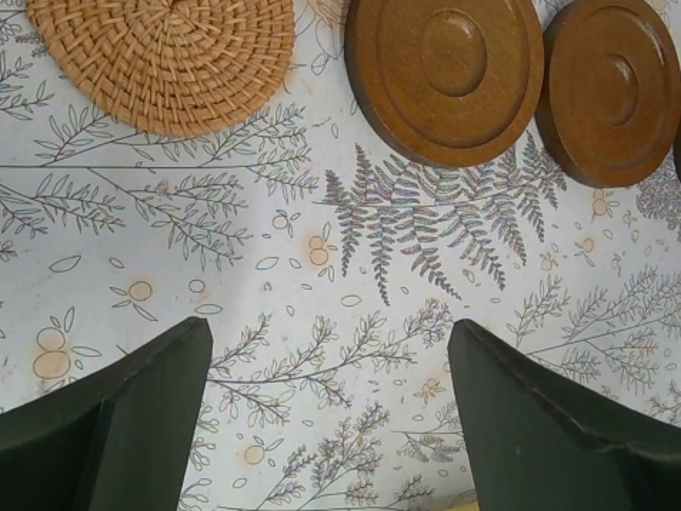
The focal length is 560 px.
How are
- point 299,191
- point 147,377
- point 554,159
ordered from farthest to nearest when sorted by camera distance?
point 554,159, point 299,191, point 147,377

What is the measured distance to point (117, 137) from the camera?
0.214 meters

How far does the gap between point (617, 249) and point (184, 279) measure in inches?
10.09

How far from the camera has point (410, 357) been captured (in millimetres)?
279

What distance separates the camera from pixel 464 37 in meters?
0.269

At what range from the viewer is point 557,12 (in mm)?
301

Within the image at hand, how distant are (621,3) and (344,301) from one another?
0.750 ft

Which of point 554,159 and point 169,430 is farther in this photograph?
point 554,159

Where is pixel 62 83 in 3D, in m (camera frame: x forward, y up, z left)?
(0.204, 0.064, 0.103)

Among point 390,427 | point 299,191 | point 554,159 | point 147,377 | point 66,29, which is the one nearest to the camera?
point 147,377

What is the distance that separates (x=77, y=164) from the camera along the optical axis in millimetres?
209

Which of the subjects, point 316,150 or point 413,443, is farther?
point 413,443

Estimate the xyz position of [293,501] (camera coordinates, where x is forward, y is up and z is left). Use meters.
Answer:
(0.257, -0.115, 0.022)

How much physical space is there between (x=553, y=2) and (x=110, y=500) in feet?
1.035

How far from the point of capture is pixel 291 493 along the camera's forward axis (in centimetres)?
25.6

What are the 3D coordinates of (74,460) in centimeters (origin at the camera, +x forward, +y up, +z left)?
(7.4, -2.8, 3.6)

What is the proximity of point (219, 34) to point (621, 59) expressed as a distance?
22.9cm

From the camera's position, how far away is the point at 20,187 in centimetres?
20.1

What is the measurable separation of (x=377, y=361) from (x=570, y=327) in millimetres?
129

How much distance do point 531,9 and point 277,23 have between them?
0.135 m

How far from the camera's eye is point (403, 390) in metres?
0.278

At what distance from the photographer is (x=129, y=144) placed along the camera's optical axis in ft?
0.708

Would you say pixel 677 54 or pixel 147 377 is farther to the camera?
pixel 677 54
